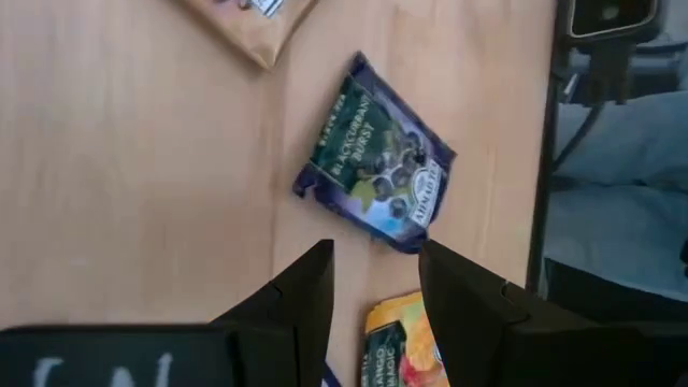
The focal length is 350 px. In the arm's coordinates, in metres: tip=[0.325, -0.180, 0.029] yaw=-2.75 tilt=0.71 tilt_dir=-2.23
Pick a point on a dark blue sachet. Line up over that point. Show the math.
Dark blue sachet: at (373, 173)
Where the gripper would land: (317, 243)
Offset right in the image ≈ 0.021 m
Offset up in the image ≈ 0.028 m
Image right, in the arm's axes = (cos(yaw), sin(yaw)) = (cos(-2.75), sin(-2.75)) = (-0.924, -0.382)
Image up, in the arm's axes = (-sin(yaw), cos(yaw)) = (0.382, -0.924)
Move = offset right × image right + offset up × image up = 0.021 × (-0.924, -0.382) + 0.028 × (0.382, -0.924) = (-0.009, -0.034) m
Target = tip + move = (0.325, -0.180) + (-0.009, -0.034) = (0.316, -0.214) m
Length of the move = √((-0.009)² + (-0.034)²) = 0.035 m
Lined up before moving (within 0.02 m)? 0.035 ≥ 0.02, so no
